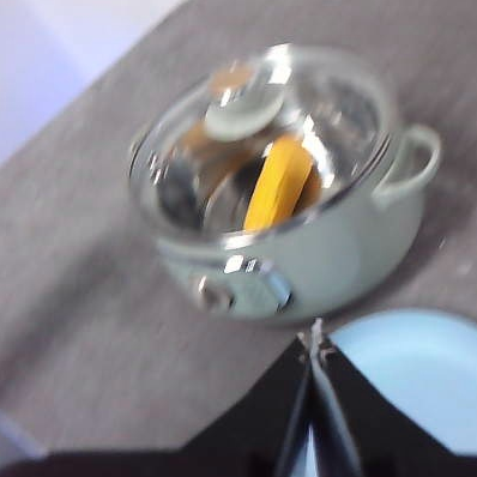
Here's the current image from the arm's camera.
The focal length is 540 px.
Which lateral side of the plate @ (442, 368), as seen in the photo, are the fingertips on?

left

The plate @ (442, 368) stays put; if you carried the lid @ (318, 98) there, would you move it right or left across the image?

right

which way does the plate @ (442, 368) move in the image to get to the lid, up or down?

up

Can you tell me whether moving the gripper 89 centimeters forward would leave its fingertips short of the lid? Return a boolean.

False

